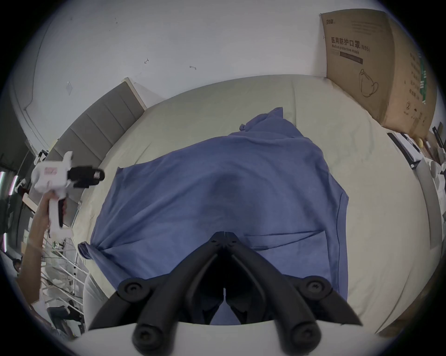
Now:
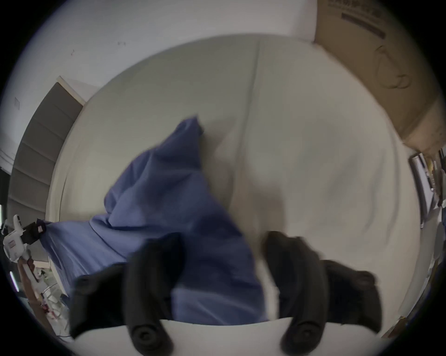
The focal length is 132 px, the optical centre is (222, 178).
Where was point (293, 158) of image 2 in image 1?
[311, 123]
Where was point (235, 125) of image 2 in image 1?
[289, 115]
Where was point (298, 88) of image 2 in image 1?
[311, 105]
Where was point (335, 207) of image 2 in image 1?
[331, 135]
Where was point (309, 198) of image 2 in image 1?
[319, 132]
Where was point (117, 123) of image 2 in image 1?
[218, 113]
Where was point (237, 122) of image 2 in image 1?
[289, 114]
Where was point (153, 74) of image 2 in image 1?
[231, 95]
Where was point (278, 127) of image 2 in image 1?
[304, 116]
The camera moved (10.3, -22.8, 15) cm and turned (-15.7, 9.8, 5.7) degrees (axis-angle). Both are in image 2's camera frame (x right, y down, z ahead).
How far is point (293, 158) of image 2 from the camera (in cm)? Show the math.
Same point in image 1: (311, 123)
Lens distortion: too large to triangulate
Depth by eye ≈ 11.9 cm
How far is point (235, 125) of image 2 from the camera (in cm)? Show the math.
Same point in image 1: (289, 115)
Lens distortion: too large to triangulate
Depth by eye ≈ 14.3 cm
